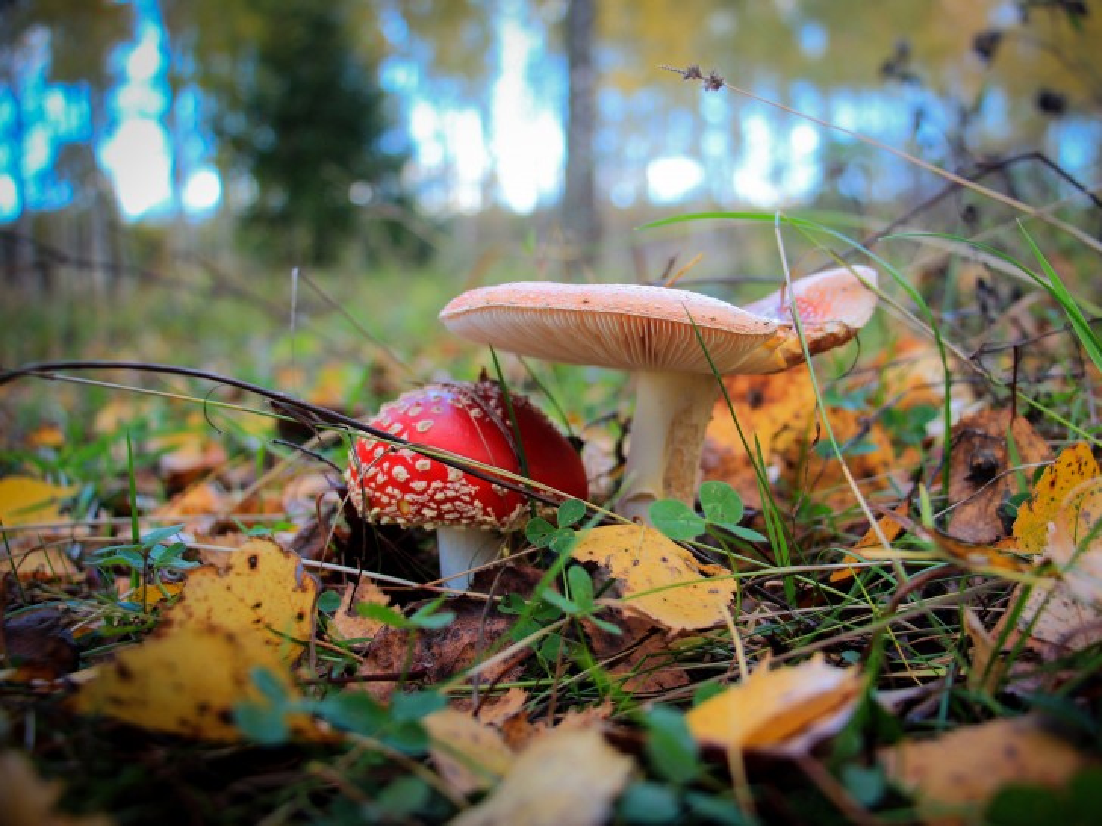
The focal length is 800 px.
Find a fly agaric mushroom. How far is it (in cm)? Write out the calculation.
Position in the image: (666, 351)
Opposite edges: (451, 330), (869, 318)
Apparent size = sqrt((869 - 451)^2 + (330 - 318)^2) = 418 px
True size ≈ 13.6 cm
Depth = focal length * true size / apparent size = 800 * 13.6 / 418 = 26.0 cm
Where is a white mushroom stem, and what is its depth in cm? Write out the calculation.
Position in the image: (666, 439)
Opposite edges: (642, 518), (687, 372)
Apparent size = sqrt((687 - 642)^2 + (518 - 372)^2) = 153 px
True size ≈ 5.7 cm
Depth = focal length * true size / apparent size = 800 * 5.7 / 153 = 29.8 cm
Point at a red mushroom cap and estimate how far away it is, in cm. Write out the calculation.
Position in the image: (465, 436)
Opposite edges: (350, 472), (571, 445)
Apparent size = sqrt((571 - 350)^2 + (472 - 445)^2) = 223 px
True size ≈ 7.2 cm
Depth = focal length * true size / apparent size = 800 * 7.2 / 223 = 25.8 cm
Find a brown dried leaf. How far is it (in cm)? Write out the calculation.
Position in the image: (441, 651)
Opposite edges: (359, 670), (507, 634)
Apparent size = sqrt((507 - 359)^2 + (670 - 634)^2) = 152 px
True size ≈ 4.3 cm
Depth = focal length * true size / apparent size = 800 * 4.3 / 152 = 22.6 cm
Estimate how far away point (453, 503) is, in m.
0.249
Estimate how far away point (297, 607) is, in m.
0.213
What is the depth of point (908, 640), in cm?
21.8
